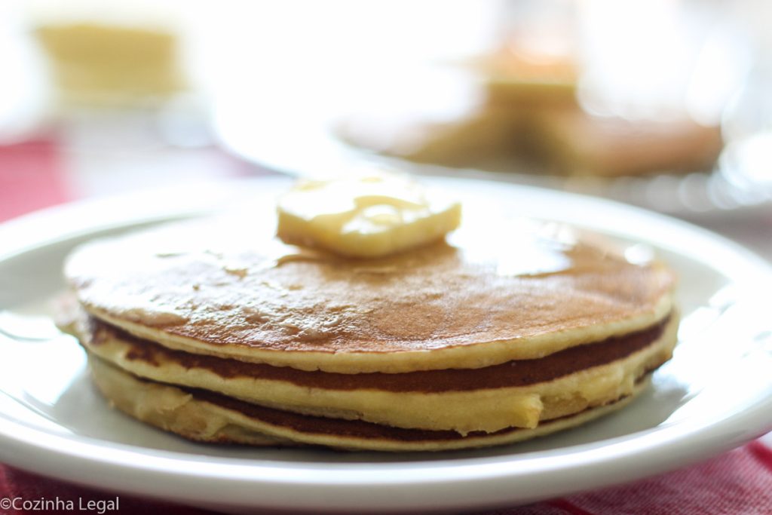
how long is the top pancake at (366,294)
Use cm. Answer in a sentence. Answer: From one end to the other, the top pancake at (366,294) is roughly 12.2 centimeters.
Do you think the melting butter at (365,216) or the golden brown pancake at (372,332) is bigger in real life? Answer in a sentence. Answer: In actual size, the bigger of the golden brown pancake at (372,332) and the melting butter at (365,216) is the golden brown pancake.
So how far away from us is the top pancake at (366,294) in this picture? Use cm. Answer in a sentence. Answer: Relative to the camera, the top pancake at (366,294) sits at a depth of 24.7 centimeters.
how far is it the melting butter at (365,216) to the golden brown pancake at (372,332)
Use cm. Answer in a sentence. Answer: The real-world distance between the melting butter at (365,216) and the golden brown pancake at (372,332) is approximately 4.0 centimeters.
